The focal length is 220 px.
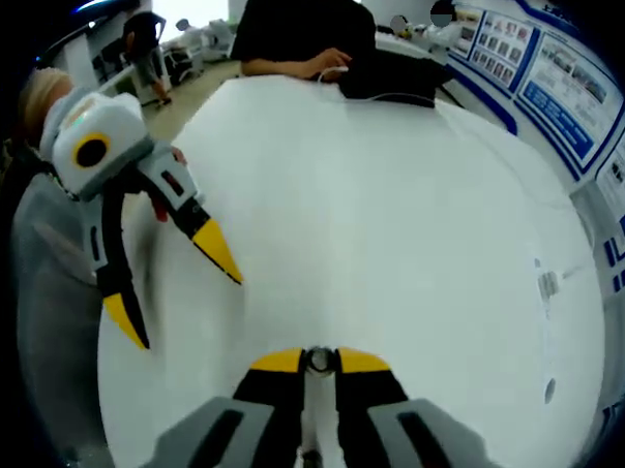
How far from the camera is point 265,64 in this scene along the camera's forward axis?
1.412 feet

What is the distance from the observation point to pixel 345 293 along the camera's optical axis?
0.18m

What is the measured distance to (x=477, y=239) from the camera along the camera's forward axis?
21.5 cm

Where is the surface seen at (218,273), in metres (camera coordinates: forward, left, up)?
(0.183, 0.085, -0.035)

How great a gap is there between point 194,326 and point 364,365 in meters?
0.15

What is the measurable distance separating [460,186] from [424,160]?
6.7 centimetres

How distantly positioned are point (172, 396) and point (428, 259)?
0.919ft

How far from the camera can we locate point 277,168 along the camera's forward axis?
9.90 inches

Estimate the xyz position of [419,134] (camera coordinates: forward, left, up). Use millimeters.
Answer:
(320, -184, 177)

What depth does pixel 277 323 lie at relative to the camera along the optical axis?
0.16 m

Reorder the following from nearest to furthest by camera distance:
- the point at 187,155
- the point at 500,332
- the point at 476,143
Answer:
the point at 500,332
the point at 187,155
the point at 476,143

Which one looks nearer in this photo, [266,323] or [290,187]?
[266,323]

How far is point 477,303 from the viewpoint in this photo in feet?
0.57

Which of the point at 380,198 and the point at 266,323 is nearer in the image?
the point at 266,323

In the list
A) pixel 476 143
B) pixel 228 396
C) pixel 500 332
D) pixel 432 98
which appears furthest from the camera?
pixel 432 98

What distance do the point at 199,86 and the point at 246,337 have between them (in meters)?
3.39

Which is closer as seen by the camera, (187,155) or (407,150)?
(187,155)

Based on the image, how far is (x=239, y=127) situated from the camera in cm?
30.0

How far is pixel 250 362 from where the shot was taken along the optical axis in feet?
0.48

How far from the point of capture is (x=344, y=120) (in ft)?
1.05

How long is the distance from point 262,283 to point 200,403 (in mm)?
124

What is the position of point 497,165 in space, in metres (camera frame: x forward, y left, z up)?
(0.313, -0.377, 0.150)

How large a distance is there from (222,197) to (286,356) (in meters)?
0.19
